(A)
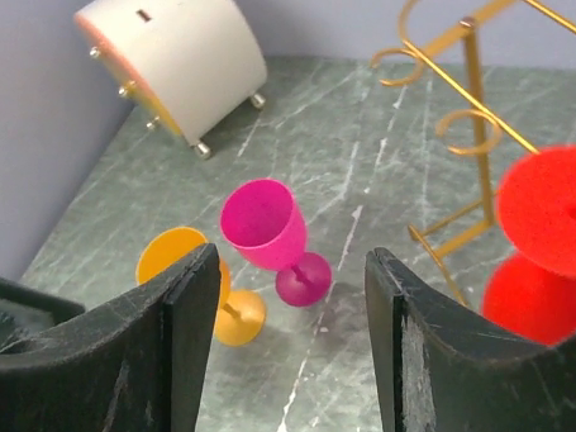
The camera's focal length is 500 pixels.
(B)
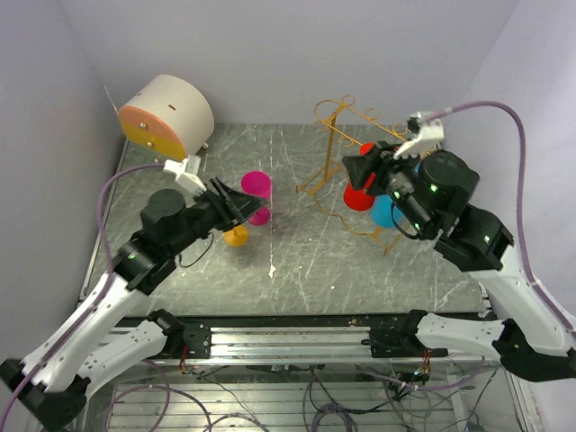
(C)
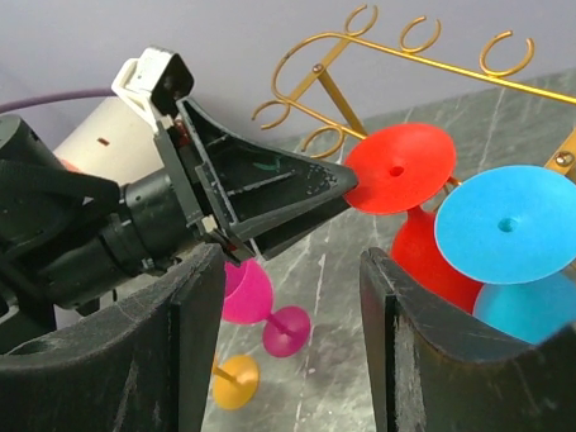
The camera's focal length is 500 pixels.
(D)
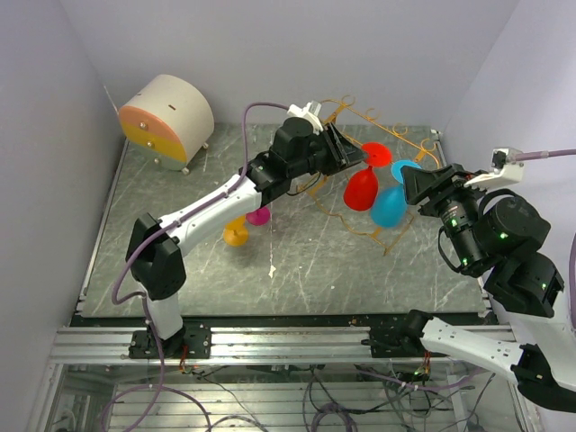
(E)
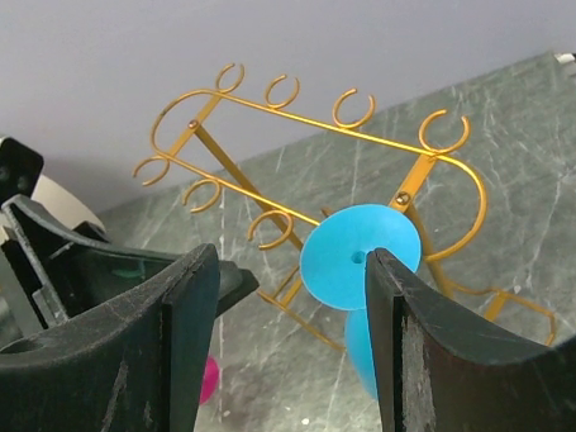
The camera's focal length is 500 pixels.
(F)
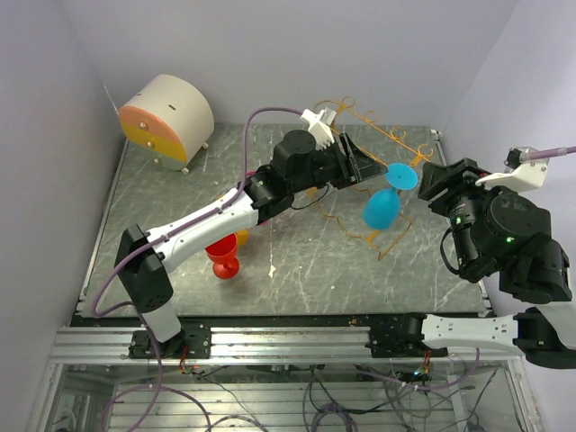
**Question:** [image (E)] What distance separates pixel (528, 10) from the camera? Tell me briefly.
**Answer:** Depth: 71.6cm.

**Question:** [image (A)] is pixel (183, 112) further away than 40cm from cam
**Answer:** Yep

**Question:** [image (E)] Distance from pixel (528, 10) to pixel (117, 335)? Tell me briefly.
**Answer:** ~81.2cm

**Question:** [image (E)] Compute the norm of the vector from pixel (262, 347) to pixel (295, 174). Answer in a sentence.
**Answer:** The distance is about 30.3cm.

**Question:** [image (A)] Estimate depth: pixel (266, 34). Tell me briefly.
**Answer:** 85.4cm from the camera.

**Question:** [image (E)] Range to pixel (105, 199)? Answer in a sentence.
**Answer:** Pixel (105, 199) sits about 98.4cm away.

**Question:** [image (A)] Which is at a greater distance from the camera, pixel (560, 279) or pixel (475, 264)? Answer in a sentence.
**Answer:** My answer is pixel (475, 264).

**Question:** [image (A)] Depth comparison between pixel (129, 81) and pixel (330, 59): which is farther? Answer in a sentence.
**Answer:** Pixel (330, 59) lies farther out.

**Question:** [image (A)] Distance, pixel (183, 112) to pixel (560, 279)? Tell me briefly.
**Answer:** approx 54.3cm

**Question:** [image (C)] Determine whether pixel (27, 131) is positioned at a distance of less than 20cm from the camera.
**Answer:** Nope

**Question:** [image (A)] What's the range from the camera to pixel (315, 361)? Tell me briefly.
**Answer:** 58.2cm.

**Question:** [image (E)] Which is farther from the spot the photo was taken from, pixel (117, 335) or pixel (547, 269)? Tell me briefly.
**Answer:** Probably pixel (547, 269).

